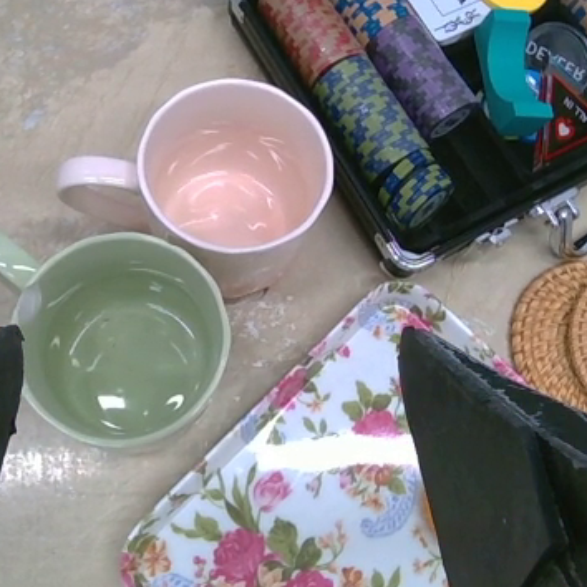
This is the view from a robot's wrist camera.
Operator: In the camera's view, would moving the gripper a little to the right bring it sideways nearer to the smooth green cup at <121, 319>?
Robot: No.
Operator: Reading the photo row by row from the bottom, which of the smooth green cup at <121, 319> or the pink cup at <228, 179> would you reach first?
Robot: The smooth green cup.
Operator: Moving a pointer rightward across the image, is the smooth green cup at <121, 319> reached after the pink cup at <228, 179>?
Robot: No.
